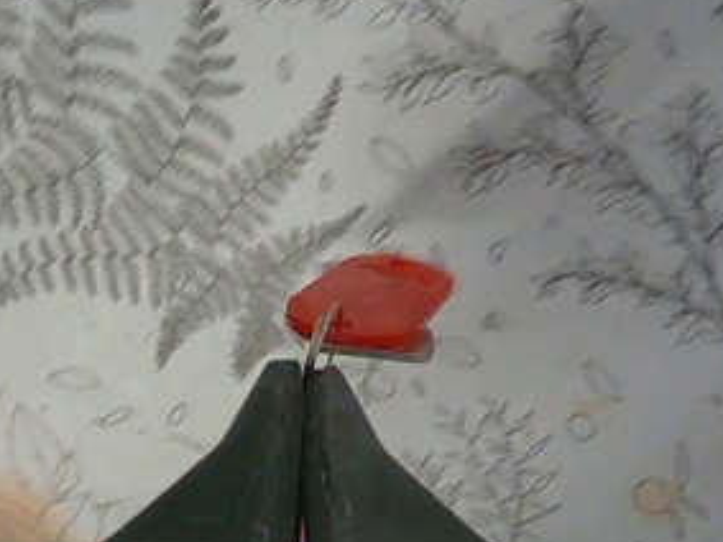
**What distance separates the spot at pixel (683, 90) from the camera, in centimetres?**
20.6cm.

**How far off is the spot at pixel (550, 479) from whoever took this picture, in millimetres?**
228mm.

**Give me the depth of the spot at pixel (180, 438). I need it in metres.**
0.236m.

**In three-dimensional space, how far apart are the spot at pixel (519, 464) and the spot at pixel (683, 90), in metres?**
0.088m.

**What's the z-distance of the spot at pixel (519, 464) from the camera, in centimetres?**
22.8cm.

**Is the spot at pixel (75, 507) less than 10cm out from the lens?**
Nope.

